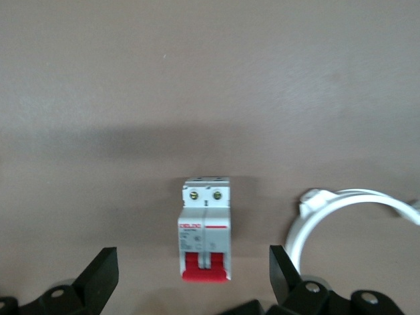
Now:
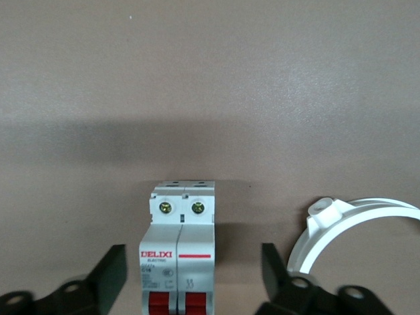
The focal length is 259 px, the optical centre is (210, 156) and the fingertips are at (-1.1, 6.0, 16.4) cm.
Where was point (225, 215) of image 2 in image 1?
[237, 202]
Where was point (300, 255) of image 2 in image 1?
[296, 233]
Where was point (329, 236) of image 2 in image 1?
[317, 218]
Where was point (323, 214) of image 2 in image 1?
[312, 201]
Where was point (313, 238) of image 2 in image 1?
[305, 219]
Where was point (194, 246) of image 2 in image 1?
[215, 220]
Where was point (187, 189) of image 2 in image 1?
[209, 182]
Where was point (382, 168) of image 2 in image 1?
[360, 165]
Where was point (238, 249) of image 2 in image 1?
[247, 229]
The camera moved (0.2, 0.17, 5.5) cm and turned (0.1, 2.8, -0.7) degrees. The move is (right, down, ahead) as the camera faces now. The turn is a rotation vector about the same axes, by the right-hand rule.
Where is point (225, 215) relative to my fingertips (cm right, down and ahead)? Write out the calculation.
Match in image 1: (237, 202)
Lens distortion: small
With the camera's turn undone = (237, 202) rotated by (-0.1, -2.8, 0.7) degrees = (224, 203)
Parallax in y = 203 − 215 = -12 px
Pixels from centre = 203 − 156 = 47 px
Depth = (focal length × move down − pixels from centre × move ahead) ÷ parallax = (259 × 0.17 − 47 × 5.5) ÷ (-12) = (44.03 − 258.5) ÷ (-12) = -214.47 ÷ (-12) = 17.9 cm
Right of the camera = (x − centre x) × depth ÷ focal length = (225 − 210) × 17.9 ÷ 259 = 1.0 cm
Down from the camera = (y − centre y) × depth ÷ focal length = (215 − 156) × 17.9 ÷ 259 = 4.1 cm
Offset = (right, down, depth) − fingertips = (1.0, 4.1, 17.9) − (-1.1, 6.0, 16.4) = (2.1, -1.9, 1.5) cm
Between the fingers? no
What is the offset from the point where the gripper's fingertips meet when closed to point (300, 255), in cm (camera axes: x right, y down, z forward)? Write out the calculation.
Match in image 1: (296, 233)
Lens distortion: small
With the camera's turn undone = (296, 233) rotated by (-0.1, -2.8, 0.7) degrees = (281, 233)
Parallax in y = 233 − 255 = -22 px
Pixels from centre = 233 − 156 = 77 px
Depth = (focal length × move down − pixels from centre × move ahead) ÷ parallax = (259 × 0.17 − 77 × 5.5) ÷ (-22) = (44.03 − 423.5) ÷ (-22) = -379.47 ÷ (-22) = 17.2 cm
Right of the camera = (x − centre x) × depth ÷ focal length = (300 − 210) × 17.2 ÷ 259 = 6.0 cm
Down from the camera = (y − centre y) × depth ÷ focal length = (255 − 156) × 17.2 ÷ 259 = 6.6 cm
Offset = (right, down, depth) − fingertips = (6.0, 6.6, 17.2) − (-1.1, 6.0, 16.4) = (7.1, 0.6, 0.8) cm
Between the fingers? no
